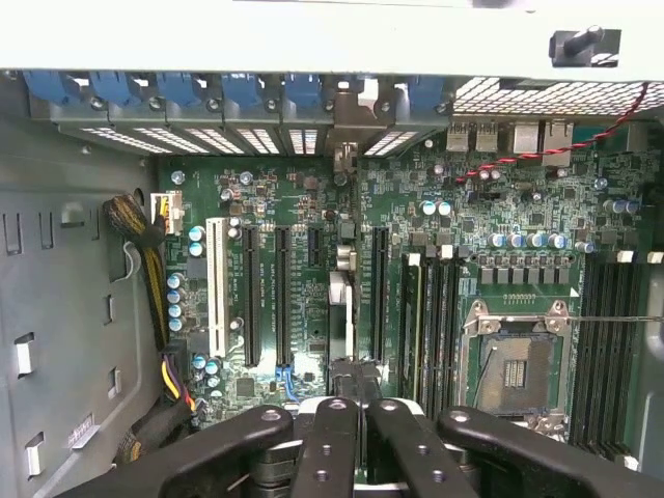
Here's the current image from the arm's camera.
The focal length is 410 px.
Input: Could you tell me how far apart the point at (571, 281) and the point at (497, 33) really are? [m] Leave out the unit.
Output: 0.216
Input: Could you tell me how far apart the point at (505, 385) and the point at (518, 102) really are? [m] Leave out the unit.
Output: 0.183
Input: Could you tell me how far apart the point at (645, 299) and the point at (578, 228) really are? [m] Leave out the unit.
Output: 0.070
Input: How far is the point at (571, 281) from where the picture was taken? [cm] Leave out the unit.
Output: 27.0
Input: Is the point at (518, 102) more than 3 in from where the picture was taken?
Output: yes
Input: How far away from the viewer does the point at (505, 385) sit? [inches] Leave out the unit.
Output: 10.8
